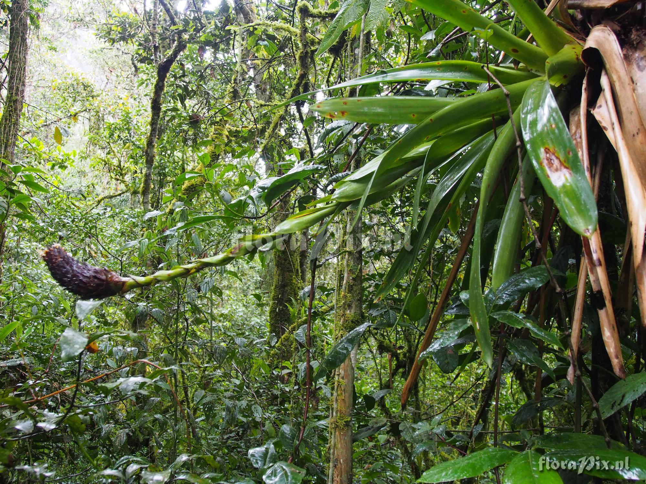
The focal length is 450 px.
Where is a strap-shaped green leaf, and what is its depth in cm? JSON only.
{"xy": [474, 274], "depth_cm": 77.1}
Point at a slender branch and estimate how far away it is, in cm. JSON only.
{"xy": [547, 267], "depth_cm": 65.6}
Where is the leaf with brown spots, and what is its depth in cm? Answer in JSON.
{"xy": [557, 158], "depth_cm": 65.9}
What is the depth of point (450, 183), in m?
0.946
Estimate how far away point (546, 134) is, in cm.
69.1
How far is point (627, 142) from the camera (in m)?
0.714
